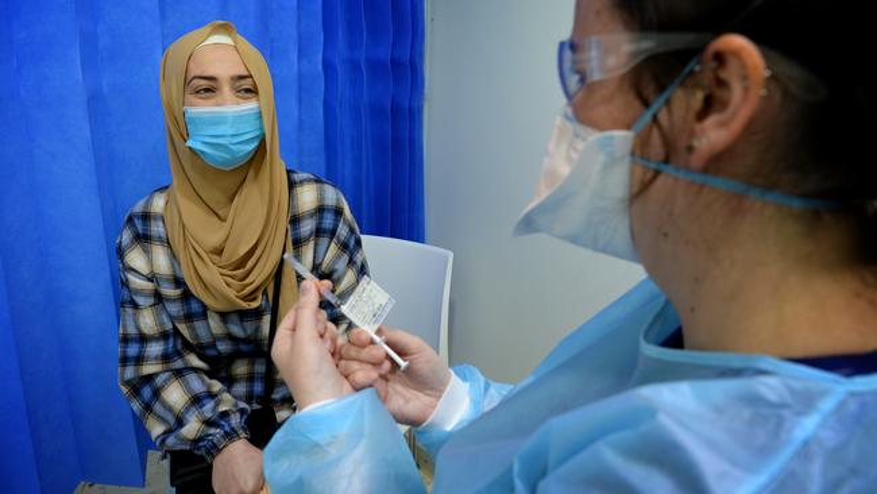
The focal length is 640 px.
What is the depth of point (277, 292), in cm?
65.0
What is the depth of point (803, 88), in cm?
25.6
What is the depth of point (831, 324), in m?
0.278
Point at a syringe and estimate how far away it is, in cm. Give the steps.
Position in the image: (340, 307)
Edge pixels: (284, 254), (406, 366)
Span in the image = √((406 − 284)² + (366 − 254)²) = 166 px
Actual span ≈ 12.5 cm
Distance = focal length × actual span / span in the image = 640 × 12.5 / 166 = 48.2 cm
